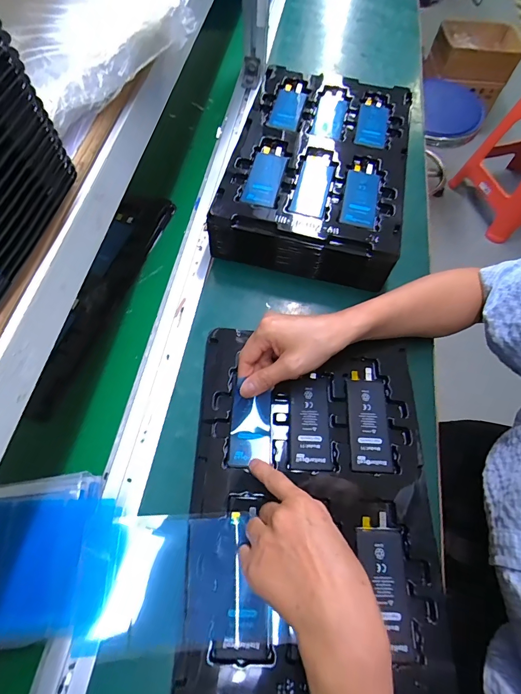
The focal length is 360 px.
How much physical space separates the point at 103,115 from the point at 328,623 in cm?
37.2

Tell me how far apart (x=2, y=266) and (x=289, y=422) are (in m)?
0.286

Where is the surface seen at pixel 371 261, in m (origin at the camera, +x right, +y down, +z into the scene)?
(0.131, -0.101, 0.423)

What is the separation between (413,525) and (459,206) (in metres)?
1.417

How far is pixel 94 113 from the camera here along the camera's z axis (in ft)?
0.784

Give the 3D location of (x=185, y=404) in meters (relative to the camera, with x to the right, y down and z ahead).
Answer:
(-0.086, 0.066, 0.412)

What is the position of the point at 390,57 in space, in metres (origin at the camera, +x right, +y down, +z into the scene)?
(0.260, -0.578, 0.709)

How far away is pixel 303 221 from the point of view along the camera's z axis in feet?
1.384

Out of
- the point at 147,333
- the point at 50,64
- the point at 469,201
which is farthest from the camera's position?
the point at 469,201

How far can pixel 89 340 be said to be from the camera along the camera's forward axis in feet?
1.413

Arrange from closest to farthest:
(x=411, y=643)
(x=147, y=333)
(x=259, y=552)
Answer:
(x=259, y=552) < (x=411, y=643) < (x=147, y=333)

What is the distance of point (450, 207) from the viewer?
148.1cm

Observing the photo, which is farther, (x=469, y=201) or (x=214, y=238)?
(x=469, y=201)

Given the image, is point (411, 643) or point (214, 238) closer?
point (411, 643)

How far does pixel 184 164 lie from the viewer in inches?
22.74

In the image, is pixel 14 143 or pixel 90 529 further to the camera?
pixel 90 529

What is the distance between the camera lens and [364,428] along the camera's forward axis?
1.262ft

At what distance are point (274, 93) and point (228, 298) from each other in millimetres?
319

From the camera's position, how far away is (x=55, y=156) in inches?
8.19

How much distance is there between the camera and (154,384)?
0.416 metres

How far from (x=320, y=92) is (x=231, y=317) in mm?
370

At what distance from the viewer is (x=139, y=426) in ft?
1.298

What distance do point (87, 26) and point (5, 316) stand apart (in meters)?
0.194
